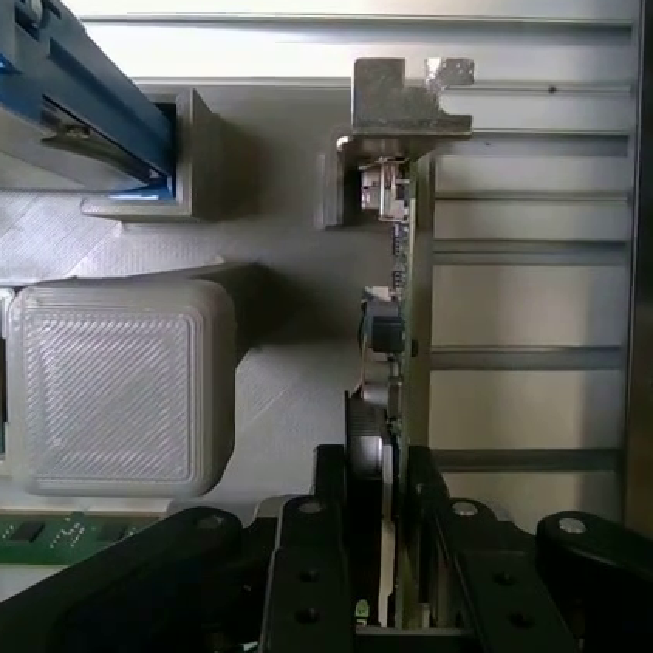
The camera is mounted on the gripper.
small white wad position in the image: Not in the image.
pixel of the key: Not in frame.
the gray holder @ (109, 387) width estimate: 3 cm.
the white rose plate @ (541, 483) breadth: Not in frame.
